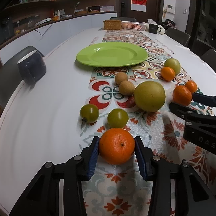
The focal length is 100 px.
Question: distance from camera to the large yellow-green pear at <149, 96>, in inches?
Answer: 5.1 inches

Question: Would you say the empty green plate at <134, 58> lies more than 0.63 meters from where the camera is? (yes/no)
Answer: no

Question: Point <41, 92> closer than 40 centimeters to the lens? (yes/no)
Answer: yes

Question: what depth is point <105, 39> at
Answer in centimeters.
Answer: 45.6 centimeters

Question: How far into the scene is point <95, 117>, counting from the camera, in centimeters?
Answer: 14.3 centimeters

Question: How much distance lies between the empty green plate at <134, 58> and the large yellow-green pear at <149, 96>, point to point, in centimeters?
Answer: 18.9 centimeters

